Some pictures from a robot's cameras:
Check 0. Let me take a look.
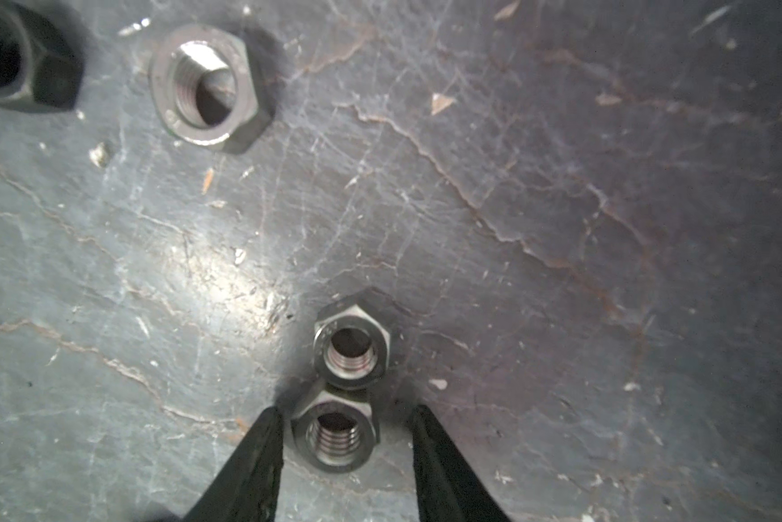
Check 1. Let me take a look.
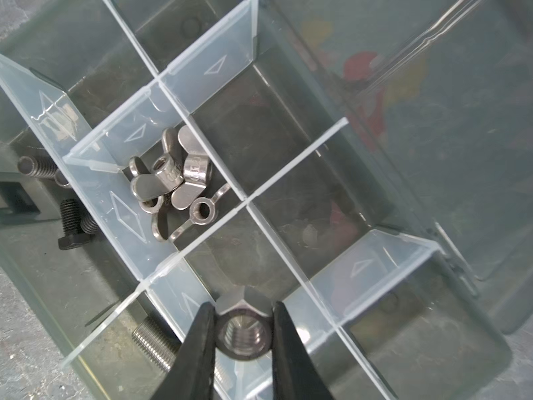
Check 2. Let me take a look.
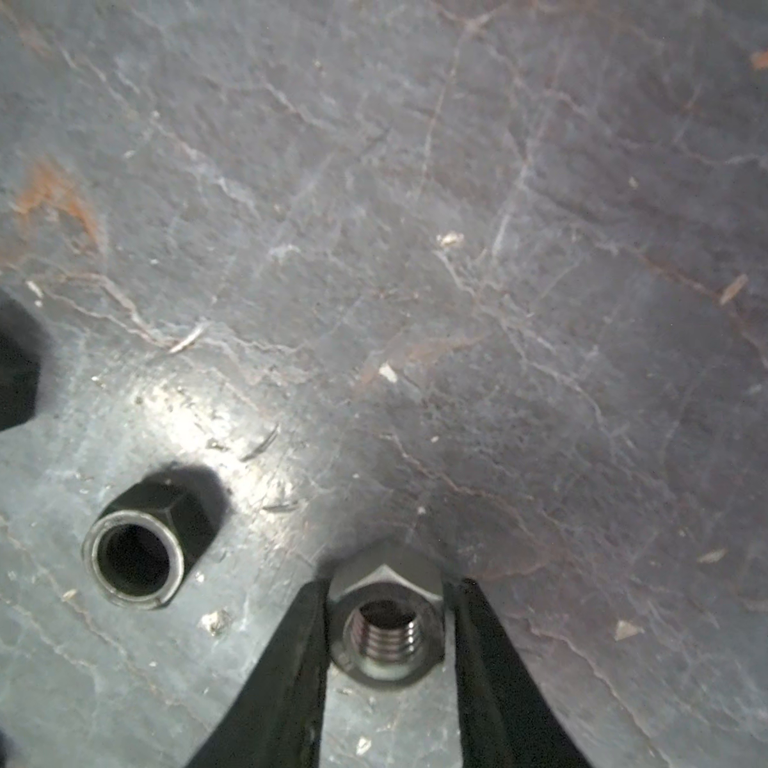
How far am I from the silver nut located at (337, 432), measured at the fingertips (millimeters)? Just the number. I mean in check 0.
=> 3
